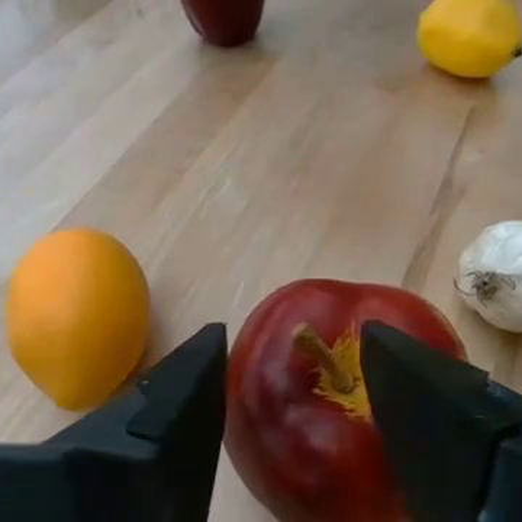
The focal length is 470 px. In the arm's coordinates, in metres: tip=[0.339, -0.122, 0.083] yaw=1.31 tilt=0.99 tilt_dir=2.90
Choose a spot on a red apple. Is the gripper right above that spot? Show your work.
Red apple: at (303, 441)
Where the gripper would land: (288, 367)
Gap right in the image ≈ 0.002 m
Gap up in the image ≈ -0.017 m
Image right, in the arm's axes = (cos(yaw), sin(yaw)) = (cos(1.31), sin(1.31)) = (0.258, 0.966)
Image up, in the arm's axes = (-sin(yaw), cos(yaw)) = (-0.966, 0.258)
Move = gap right × image right + gap up × image up = 0.002 × (0.258, 0.966) + (-0.017) × (-0.966, 0.258) = (0.017, -0.002) m
New position = tip + move = (0.339, -0.122) + (0.017, -0.002) = (0.356, -0.124) m
Length of the move = √(0.017² + (-0.002)²) = 0.017 m
Lined up (within 0.02 m)? 0.017 < 0.02, so yes
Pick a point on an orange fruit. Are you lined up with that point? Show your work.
Orange fruit: at (77, 305)
Where the gripper would land: (288, 367)
Gap right in the image ≈ -0.074 m
Gap up in the image ≈ 0.042 m
Image right, in the arm's axes = (cos(yaw), sin(yaw)) = (cos(1.31), sin(1.31)) = (0.258, 0.966)
Image up, in the arm's axes = (-sin(yaw), cos(yaw)) = (-0.966, 0.258)
Move = gap right × image right + gap up × image up = -0.074 × (0.258, 0.966) + 0.042 × (-0.966, 0.258) = (-0.060, -0.061) m
New position = tip + move = (0.339, -0.122) + (-0.060, -0.061) = (0.279, -0.183) m
Length of the move = √((-0.060)² + (-0.061)²) = 0.086 m
Lined up (within 0.02 m)? 0.086 ≥ 0.02, so no
